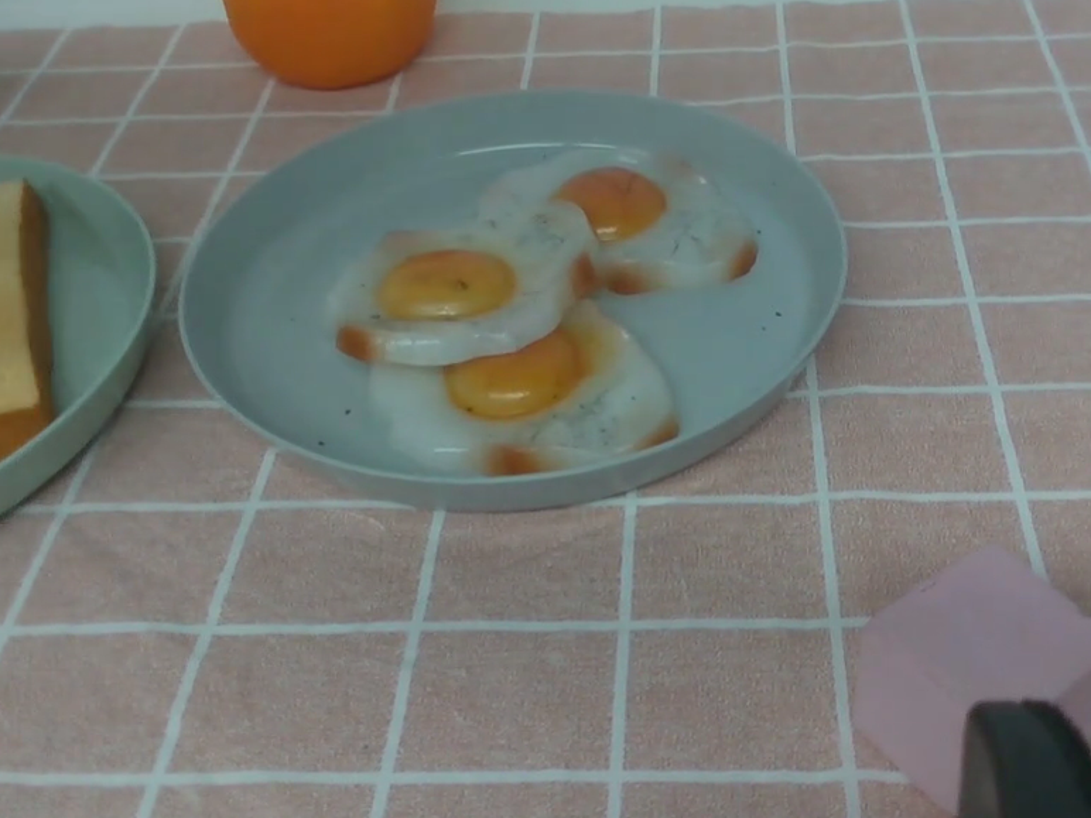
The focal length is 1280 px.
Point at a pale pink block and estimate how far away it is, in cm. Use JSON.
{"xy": [977, 661], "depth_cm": 23.4}
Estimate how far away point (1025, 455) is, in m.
0.32
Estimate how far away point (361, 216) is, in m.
0.41
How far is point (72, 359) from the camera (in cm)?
36.2
